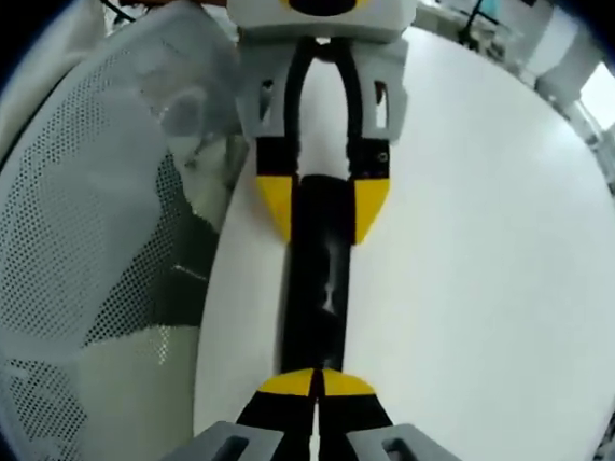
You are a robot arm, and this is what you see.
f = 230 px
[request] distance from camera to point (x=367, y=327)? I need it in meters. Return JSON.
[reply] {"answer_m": 0.143}
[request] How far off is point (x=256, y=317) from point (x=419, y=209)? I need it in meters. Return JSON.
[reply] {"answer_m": 0.153}
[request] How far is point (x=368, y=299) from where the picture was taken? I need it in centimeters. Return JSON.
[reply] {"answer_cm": 15.0}
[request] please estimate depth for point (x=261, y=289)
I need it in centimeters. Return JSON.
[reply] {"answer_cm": 15.1}
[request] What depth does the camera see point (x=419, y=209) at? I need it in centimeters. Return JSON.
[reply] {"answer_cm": 17.4}
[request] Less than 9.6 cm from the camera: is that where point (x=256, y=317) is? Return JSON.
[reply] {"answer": false}
